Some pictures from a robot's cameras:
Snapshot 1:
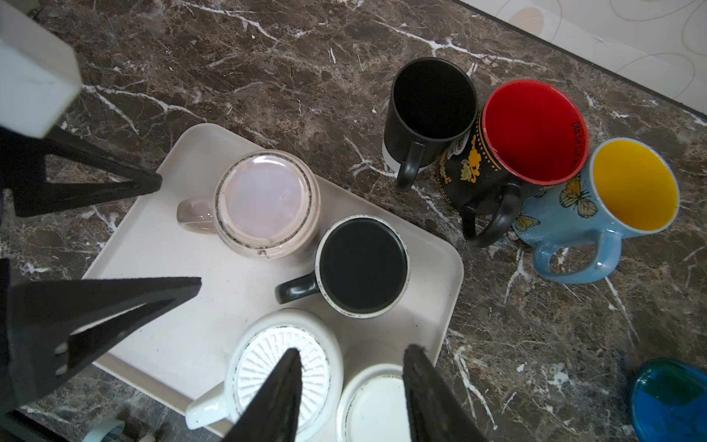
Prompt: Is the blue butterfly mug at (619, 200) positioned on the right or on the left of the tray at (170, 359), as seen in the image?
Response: right

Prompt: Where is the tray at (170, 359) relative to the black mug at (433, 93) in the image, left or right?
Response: left

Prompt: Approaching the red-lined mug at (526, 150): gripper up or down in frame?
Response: up

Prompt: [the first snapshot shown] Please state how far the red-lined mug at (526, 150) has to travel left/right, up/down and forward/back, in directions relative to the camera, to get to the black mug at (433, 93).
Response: left by 11.9 centimetres, then up by 5.4 centimetres, then back by 2.0 centimetres

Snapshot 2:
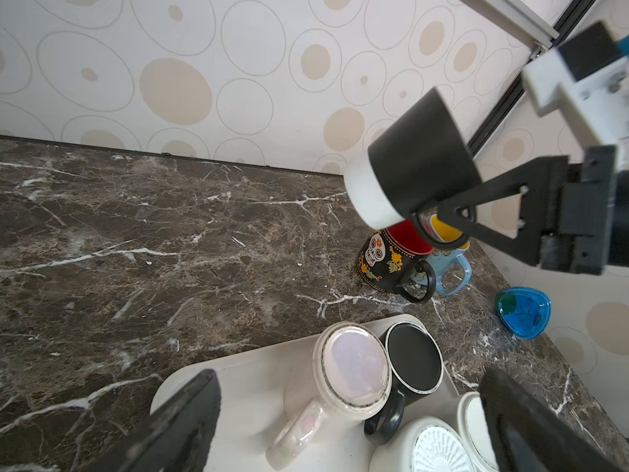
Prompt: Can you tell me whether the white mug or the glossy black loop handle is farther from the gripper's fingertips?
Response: the glossy black loop handle

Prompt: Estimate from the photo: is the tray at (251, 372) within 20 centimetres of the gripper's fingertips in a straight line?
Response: no

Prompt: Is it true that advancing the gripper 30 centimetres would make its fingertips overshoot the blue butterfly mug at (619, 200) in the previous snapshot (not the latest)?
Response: yes

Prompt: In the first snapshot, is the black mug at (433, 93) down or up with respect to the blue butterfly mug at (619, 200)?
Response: up

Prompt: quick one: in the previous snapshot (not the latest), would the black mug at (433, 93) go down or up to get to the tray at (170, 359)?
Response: down

